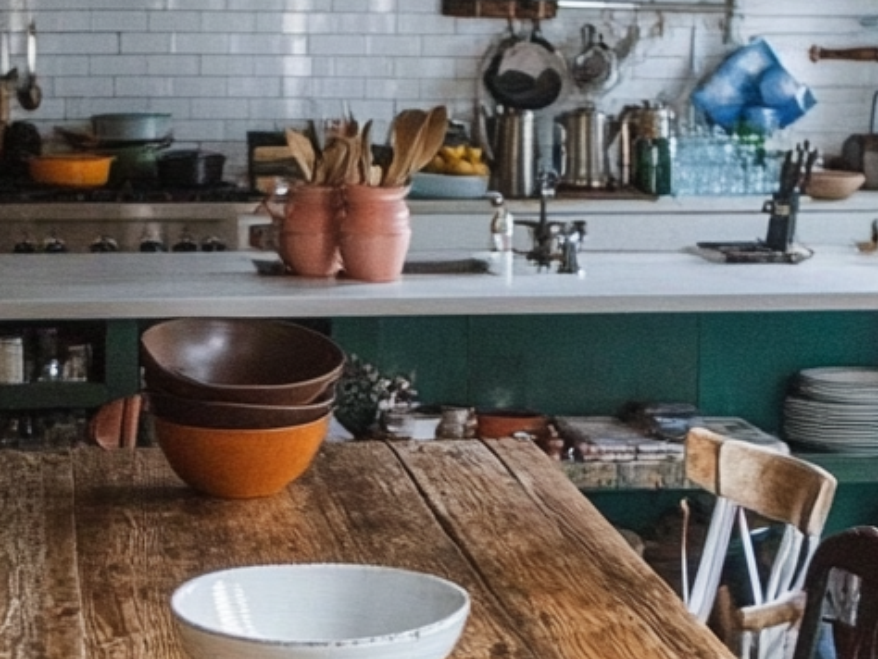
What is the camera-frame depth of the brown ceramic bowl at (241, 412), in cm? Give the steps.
Edges: (149, 408), (333, 408)
Actual size across the line of sight ≈ 29.4 cm
Size in the image = 333 - 149 = 184 px
Focal length ≈ 2390 px
Distance from the camera = focal length × actual size / size in the image = 2390 × 29.4 / 184 = 381.9 cm
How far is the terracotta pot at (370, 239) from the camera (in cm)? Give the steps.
Edges: (374, 185), (374, 283)
Actual size across the line of sight ≈ 23.6 cm
Size in the image = 283 - 185 = 98 px
Distance from the camera = focal length × actual size / size in the image = 2390 × 23.6 / 98 = 575.6 cm
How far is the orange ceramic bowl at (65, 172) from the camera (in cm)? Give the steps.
Edges: (27, 171), (112, 171)
Actual size across the line of sight ≈ 28.0 cm
Size in the image = 112 - 27 = 85 px
Distance from the camera = focal length × actual size / size in the image = 2390 × 28.0 / 85 = 787.3 cm
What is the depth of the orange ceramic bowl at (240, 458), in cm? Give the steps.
Edges: (155, 437), (326, 437)
Actual size across the line of sight ≈ 27.6 cm
Size in the image = 326 - 155 = 171 px
Distance from the camera = focal length × actual size / size in the image = 2390 × 27.6 / 171 = 385.8 cm
